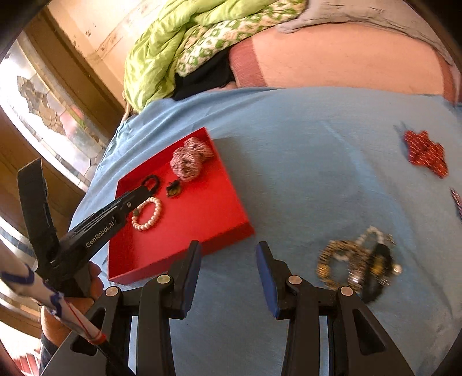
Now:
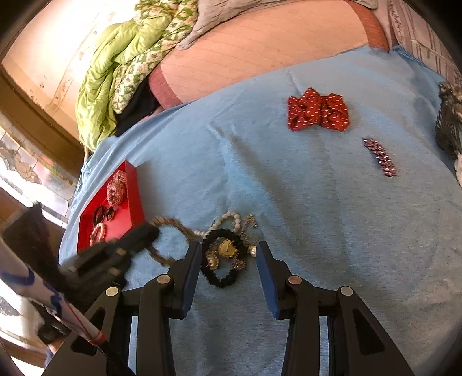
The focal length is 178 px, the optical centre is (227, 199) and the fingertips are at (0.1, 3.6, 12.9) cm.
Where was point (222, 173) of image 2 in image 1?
[357, 183]
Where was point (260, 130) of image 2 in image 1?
[383, 150]
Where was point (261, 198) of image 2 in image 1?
[399, 220]
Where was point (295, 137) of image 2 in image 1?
[413, 169]
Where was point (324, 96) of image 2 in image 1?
[434, 143]
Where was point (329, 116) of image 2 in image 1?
[438, 163]
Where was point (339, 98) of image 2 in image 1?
[442, 150]
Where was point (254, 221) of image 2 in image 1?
[393, 241]
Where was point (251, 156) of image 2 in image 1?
[383, 175]
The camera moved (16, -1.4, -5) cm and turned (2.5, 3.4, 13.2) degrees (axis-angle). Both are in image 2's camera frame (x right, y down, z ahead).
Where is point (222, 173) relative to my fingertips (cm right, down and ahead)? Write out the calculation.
Same point in image 1: (357, 183)
Lens distortion: too large to triangulate
Depth ≈ 24.8 cm
Right of the camera = (x - centre x) × depth / focal length = (222 - 227) × 24.8 / 178 = -0.7 cm
Down from the camera = (y - centre y) × depth / focal length = (173 - 199) × 24.8 / 178 = -3.6 cm
From the fingertips = (right, down, depth) - fingertips = (-0.7, -3.6, 24.8) - (0.1, 3.6, 12.9) = (-0.8, -7.2, 11.9) cm
Between the fingers? no
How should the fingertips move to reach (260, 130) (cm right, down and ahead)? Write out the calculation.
Same point in image 1: (383, 150)
Lens distortion: too large to triangulate
Depth ≈ 25.5 cm
Right of the camera ≈ 5.1 cm
Down from the camera ≈ -10.6 cm
From the fingertips = (right, down, depth) - fingertips = (5.1, -10.6, 25.5) - (0.1, 3.6, 12.9) = (5.0, -14.2, 12.6) cm
Between the fingers? no
